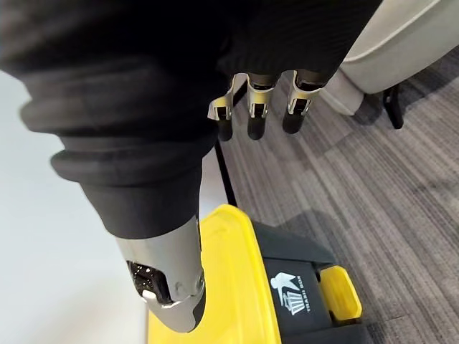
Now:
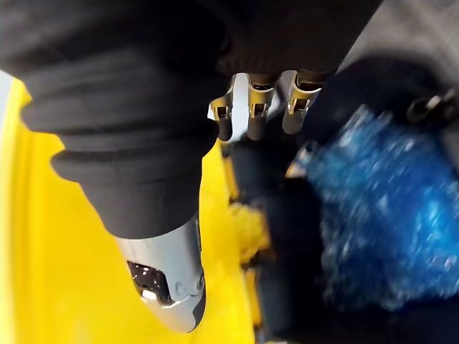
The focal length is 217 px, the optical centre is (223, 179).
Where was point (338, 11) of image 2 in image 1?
on the gripper
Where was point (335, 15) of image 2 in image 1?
on the gripper
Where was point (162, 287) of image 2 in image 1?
on the gripper
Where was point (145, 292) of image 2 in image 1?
on the gripper
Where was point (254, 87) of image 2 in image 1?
on the gripper
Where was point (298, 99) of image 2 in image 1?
on the gripper
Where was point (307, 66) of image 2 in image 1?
on the gripper
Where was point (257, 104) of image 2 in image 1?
on the gripper
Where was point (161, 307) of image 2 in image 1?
on the gripper
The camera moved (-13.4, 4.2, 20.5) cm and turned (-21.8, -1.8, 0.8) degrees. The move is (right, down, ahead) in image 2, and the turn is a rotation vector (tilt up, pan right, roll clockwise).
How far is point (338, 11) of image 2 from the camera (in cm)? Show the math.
Match in image 1: it moves with the camera, so can't triangulate
Estimated depth ≈ 6.2 cm
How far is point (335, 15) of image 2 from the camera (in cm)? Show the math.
Match in image 1: it moves with the camera, so can't triangulate
Estimated depth ≈ 6.3 cm
